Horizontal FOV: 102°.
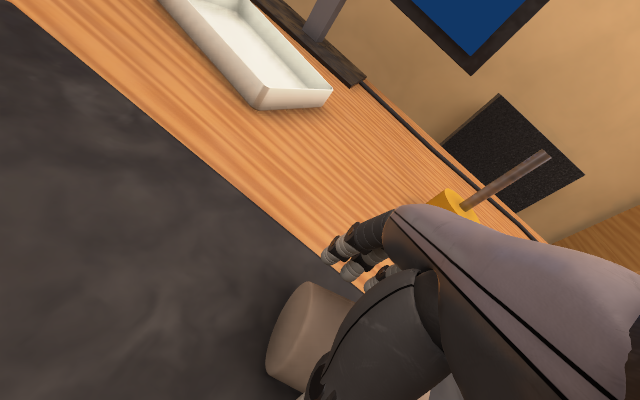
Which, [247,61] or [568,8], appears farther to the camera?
[568,8]

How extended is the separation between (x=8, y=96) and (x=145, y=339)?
0.20m

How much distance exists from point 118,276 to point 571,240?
195.3 centimetres

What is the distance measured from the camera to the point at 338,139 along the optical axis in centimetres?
49.6

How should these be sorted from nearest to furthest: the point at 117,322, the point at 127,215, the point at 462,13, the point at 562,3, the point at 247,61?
the point at 117,322 < the point at 127,215 < the point at 247,61 < the point at 462,13 < the point at 562,3

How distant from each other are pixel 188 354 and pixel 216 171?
17.5cm

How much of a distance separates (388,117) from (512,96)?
3.005 ft

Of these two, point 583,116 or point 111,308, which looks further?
point 583,116

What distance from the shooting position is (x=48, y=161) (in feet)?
0.58

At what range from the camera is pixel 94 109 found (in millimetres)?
220

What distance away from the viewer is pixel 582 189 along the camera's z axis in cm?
136.4

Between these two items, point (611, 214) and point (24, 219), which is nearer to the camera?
point (24, 219)

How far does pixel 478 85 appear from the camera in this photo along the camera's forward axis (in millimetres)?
1296

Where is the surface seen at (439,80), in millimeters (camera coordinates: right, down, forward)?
(618, -618, 1341)

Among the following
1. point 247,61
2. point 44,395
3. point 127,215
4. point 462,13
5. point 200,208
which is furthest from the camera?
point 462,13

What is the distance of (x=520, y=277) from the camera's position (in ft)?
0.17

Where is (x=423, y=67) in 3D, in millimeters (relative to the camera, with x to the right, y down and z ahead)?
(533, -683, 1337)

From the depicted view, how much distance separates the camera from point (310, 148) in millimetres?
416

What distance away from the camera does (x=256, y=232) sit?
0.24 metres

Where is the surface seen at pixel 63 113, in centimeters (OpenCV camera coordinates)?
(-20.1, -6.8, 20.3)

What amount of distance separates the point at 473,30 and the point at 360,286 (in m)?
0.70

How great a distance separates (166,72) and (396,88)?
1.34 meters

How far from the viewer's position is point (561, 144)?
1.30m
